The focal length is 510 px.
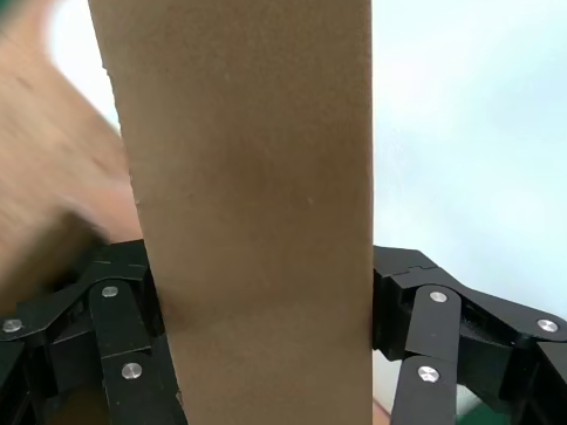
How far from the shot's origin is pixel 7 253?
52.5 cm

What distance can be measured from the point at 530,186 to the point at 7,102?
0.530 m

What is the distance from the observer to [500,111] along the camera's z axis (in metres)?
0.510

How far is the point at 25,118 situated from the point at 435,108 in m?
0.409

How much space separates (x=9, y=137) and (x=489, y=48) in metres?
0.477

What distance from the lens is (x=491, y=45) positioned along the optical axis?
0.495 m

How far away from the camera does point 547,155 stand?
0.521m

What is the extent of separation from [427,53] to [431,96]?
0.040 metres

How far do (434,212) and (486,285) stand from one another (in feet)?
0.317

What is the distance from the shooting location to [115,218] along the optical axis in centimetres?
51.8

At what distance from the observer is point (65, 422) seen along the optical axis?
1.766 feet

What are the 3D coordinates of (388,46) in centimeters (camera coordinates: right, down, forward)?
(9.6, -15.5, 49.3)

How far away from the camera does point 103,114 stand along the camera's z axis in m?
0.499

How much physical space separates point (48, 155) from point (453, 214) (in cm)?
41.9

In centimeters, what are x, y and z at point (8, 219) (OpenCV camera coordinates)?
(-29.8, 0.8, 51.8)

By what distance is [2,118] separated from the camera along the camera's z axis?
49.6 cm

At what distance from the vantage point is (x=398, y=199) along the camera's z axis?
0.530m

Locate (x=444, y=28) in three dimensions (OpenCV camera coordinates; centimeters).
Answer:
(14.5, -16.9, 49.1)
